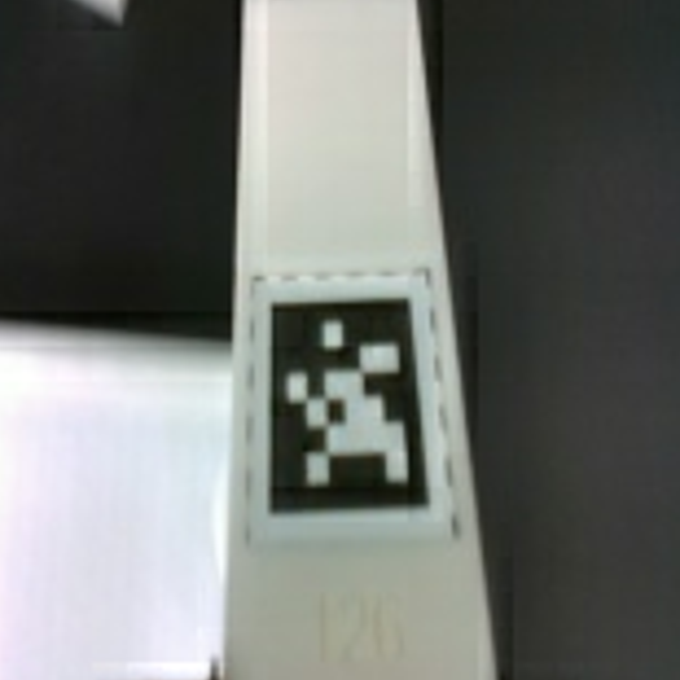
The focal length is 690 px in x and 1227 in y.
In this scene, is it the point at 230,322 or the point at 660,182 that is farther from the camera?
the point at 660,182

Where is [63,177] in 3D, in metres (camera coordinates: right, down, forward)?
(-0.088, -0.029, 0.219)

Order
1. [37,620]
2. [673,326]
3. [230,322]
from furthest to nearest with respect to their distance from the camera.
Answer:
1. [673,326]
2. [230,322]
3. [37,620]

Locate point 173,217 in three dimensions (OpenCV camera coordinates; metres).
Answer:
(-0.054, -0.022, 0.222)

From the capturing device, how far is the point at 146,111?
226mm

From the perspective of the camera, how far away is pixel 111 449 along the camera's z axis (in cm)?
20.9

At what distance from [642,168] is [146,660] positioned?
189 millimetres

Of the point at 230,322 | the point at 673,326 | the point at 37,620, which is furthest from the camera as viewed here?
the point at 673,326

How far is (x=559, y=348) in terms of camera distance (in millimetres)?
233

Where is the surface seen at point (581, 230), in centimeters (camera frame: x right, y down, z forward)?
(8.2, -2.1, 24.1)

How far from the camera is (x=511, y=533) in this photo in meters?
0.22

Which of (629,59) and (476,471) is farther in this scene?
(629,59)

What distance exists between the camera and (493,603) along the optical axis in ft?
0.71

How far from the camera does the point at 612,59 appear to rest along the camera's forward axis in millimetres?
253

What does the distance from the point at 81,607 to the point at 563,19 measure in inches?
7.74

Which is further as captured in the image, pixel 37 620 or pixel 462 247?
pixel 462 247

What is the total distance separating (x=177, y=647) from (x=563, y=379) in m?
0.13

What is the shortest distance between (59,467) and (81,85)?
7.1 cm

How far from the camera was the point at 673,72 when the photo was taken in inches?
10.05

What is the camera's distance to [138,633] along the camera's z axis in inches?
7.94

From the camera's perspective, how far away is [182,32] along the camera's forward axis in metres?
0.23

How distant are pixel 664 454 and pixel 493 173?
0.08m

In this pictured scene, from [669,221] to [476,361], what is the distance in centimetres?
7.6
